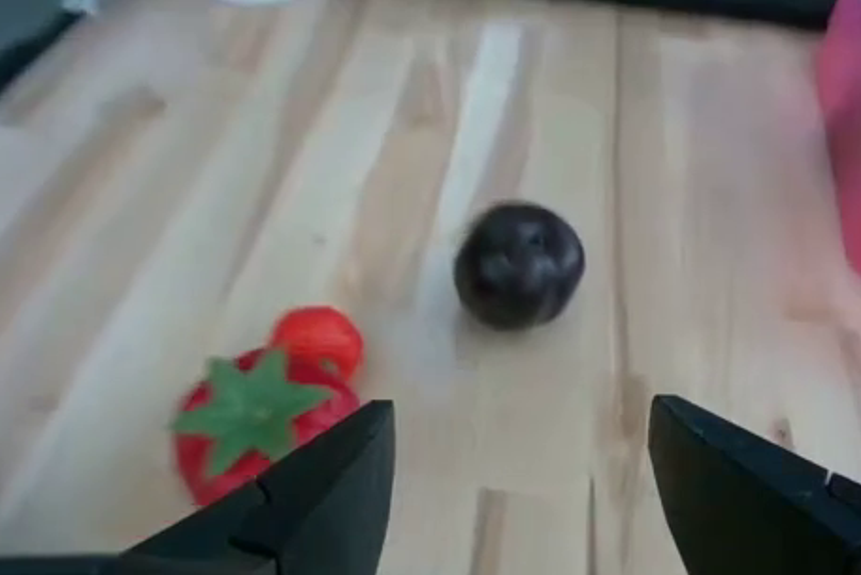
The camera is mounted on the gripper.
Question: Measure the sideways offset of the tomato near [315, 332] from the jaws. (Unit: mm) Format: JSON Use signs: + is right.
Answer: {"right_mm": -75}

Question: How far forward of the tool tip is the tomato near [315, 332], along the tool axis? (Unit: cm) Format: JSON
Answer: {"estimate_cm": 13.3}

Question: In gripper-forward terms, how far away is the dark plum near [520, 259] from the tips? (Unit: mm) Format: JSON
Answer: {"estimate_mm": 153}

